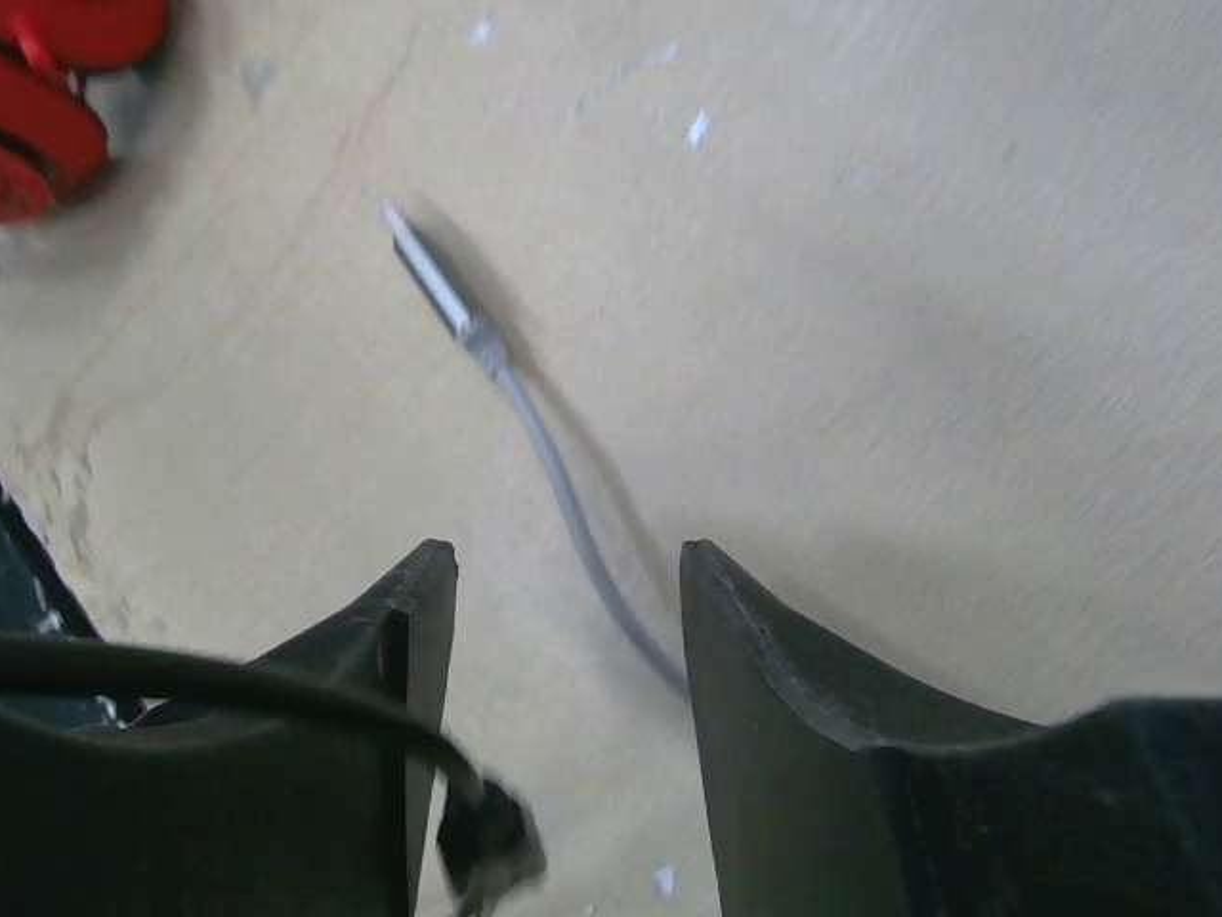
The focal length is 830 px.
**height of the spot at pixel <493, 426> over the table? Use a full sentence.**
Relative to the table, the height of the spot at pixel <493, 426> is 0.0 in.

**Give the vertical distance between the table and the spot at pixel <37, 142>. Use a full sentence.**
Relative to the table, the height of the spot at pixel <37, 142> is 1.4 in.

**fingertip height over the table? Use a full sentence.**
The tool tip's height over the table is 1.6 in.

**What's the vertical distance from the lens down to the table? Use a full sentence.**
The camera is 6.8 in above the table.

